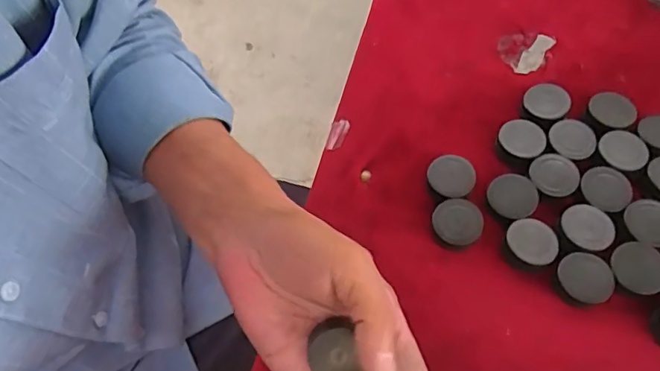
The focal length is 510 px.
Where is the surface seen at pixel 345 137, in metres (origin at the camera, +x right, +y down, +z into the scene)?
(0.012, -0.037, 0.389)

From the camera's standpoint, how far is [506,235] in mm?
334

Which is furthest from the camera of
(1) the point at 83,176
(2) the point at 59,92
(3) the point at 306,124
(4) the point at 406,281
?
(3) the point at 306,124

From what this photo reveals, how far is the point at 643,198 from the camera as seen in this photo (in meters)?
0.339

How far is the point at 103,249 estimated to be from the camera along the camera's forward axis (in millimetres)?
346

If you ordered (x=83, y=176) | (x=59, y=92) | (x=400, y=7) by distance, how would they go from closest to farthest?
(x=59, y=92) < (x=83, y=176) < (x=400, y=7)

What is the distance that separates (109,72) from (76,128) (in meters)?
0.085

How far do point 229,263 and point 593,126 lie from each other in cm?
27.3

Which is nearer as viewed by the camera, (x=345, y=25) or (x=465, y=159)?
(x=465, y=159)

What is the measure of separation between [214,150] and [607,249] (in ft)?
0.840

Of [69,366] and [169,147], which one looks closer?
[169,147]

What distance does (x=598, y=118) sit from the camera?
364 millimetres

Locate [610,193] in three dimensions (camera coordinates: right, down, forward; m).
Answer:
(0.189, 0.005, 0.341)

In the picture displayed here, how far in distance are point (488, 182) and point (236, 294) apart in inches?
7.37

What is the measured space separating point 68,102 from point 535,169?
0.967ft

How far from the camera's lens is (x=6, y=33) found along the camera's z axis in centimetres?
23.3

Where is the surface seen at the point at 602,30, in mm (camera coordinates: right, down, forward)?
(222, -127, 413)

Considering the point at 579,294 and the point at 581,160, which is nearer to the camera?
the point at 579,294

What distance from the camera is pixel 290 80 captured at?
4.374ft

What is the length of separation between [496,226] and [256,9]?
1.267m

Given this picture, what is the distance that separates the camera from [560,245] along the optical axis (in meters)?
0.325

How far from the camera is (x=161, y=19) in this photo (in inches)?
15.25

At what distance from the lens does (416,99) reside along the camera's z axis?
40.2 cm
